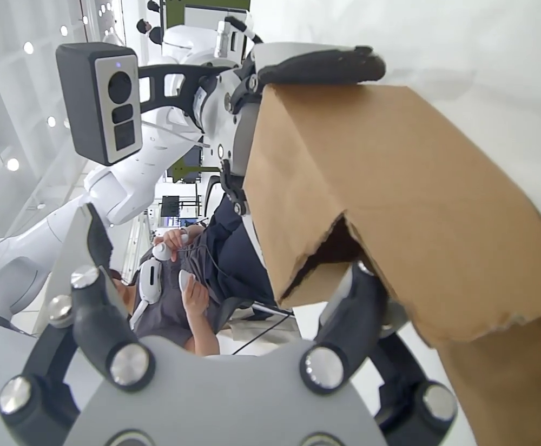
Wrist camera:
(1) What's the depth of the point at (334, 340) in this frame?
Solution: roughly 6.8 cm
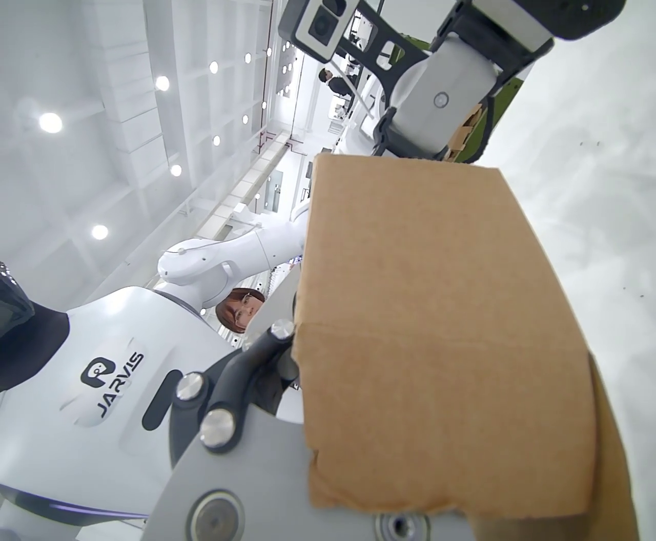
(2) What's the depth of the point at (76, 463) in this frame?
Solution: roughly 21.0 cm
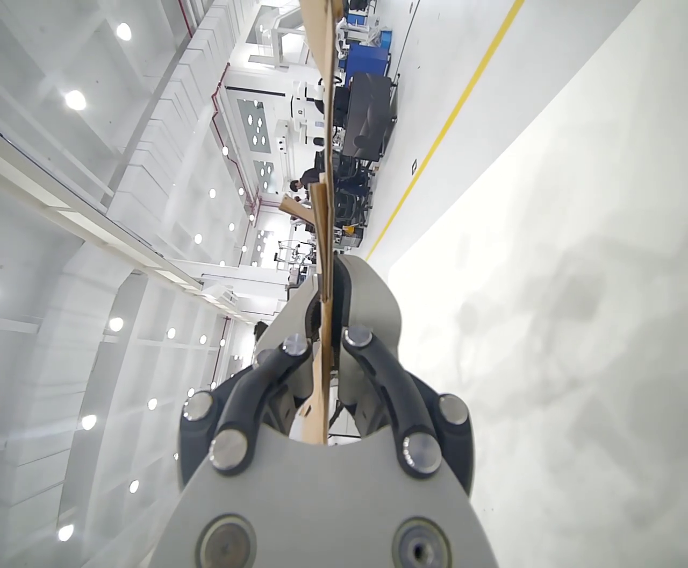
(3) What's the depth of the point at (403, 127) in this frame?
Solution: roughly 296.7 cm
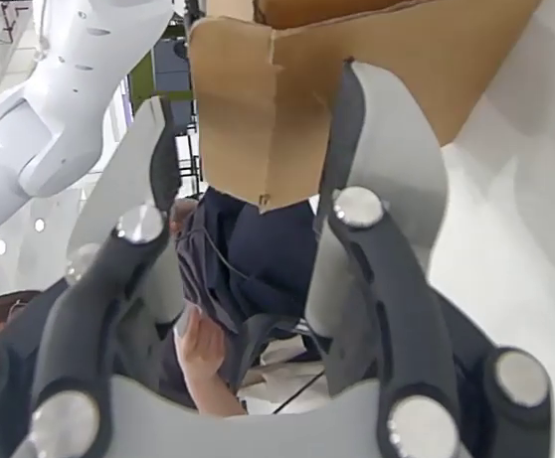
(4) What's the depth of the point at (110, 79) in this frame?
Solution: roughly 42.4 cm
